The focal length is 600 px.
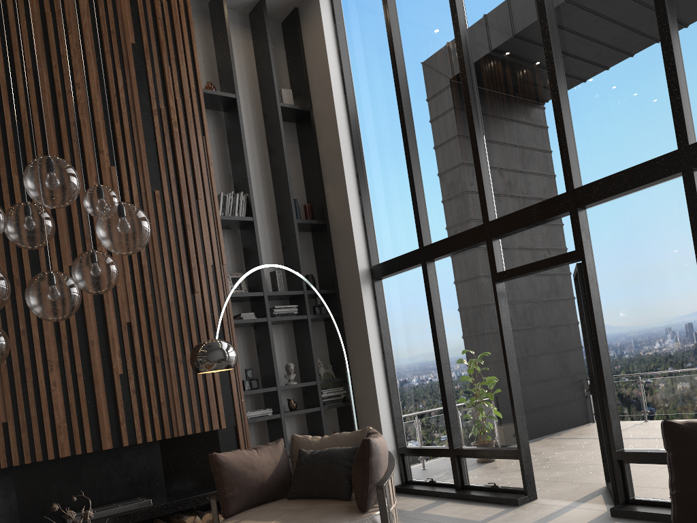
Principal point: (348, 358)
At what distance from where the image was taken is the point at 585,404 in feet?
32.4

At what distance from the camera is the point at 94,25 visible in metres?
5.49

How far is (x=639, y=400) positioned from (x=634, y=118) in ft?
6.75

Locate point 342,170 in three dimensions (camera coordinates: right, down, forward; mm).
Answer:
(-65, -2109, 6687)

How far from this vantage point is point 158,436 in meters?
5.39

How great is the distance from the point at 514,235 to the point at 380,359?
2108 millimetres

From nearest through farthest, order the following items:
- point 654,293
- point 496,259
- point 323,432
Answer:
point 654,293, point 496,259, point 323,432

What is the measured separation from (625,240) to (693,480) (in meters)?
2.26

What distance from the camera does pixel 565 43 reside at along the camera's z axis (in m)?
4.68

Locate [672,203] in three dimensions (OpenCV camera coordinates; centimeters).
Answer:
(226, -108, 416)

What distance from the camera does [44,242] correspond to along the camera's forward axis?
306 centimetres

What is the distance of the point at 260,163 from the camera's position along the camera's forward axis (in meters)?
6.93

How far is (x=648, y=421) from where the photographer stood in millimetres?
4443

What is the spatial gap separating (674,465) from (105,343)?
175 inches

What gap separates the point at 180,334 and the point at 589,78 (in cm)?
408

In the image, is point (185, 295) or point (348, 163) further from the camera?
point (348, 163)

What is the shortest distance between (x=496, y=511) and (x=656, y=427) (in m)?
1.48

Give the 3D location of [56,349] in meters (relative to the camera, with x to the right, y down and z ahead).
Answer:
(-2.45, -0.07, 4.99)

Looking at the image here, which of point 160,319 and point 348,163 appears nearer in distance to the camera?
point 160,319

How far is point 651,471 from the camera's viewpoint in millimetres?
4444

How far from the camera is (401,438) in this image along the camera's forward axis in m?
6.67

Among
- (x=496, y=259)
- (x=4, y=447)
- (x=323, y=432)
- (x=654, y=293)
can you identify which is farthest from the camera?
(x=323, y=432)
